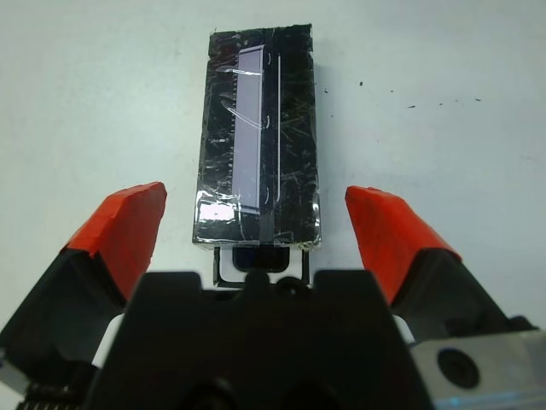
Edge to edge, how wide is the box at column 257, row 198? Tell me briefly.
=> Close to 56 mm.
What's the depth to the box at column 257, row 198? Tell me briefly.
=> 119 mm from the camera.
